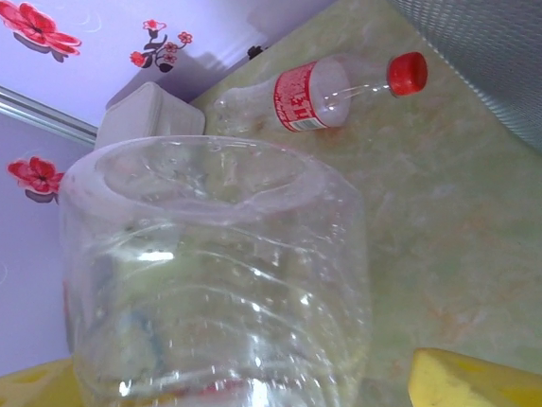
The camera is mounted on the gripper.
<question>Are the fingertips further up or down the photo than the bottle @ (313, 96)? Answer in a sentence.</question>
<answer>In the photo, the fingertips appear further down.</answer>
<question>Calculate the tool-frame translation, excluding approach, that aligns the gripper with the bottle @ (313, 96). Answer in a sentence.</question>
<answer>Go 6.1 cm right and 4.1 cm up.</answer>
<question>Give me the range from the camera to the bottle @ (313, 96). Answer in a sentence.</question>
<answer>It's about 32.4 cm away.</answer>
